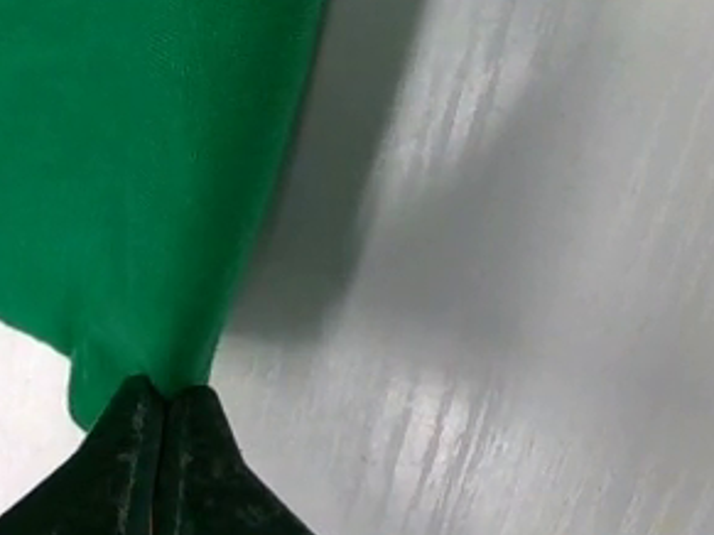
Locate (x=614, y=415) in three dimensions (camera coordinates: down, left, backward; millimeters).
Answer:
(24, -41, -161)

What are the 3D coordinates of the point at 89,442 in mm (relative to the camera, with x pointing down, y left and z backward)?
(21, 32, -110)

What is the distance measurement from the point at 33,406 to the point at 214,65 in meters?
0.093

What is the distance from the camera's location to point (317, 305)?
6.80 inches

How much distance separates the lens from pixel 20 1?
0.166 meters

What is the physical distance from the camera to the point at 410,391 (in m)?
0.171

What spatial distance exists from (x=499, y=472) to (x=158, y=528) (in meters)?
0.093

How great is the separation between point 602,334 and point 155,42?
86mm

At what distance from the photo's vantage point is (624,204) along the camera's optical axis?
15.2 centimetres

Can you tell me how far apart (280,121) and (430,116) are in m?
0.024

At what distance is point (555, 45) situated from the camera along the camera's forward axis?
0.149m

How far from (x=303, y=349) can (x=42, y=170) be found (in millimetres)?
59

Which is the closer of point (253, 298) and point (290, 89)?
point (290, 89)

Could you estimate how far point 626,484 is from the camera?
0.537 feet

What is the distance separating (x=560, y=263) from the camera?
0.157 meters

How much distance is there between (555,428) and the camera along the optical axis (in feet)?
0.541

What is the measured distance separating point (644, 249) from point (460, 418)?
42 millimetres

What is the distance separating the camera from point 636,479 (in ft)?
0.534

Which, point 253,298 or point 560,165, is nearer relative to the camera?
point 560,165

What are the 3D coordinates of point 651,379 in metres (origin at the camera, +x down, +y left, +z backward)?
(0.018, -0.045, -0.158)
